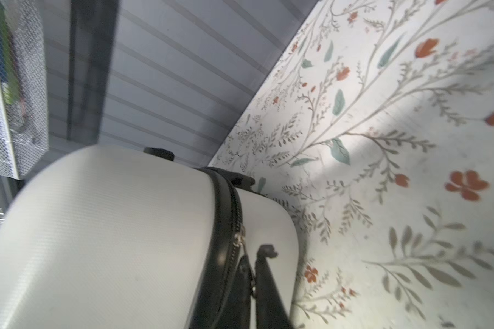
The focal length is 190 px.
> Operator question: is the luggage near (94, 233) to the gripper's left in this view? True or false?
true
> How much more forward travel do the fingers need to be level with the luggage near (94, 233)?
0.6 centimetres along the approach axis.
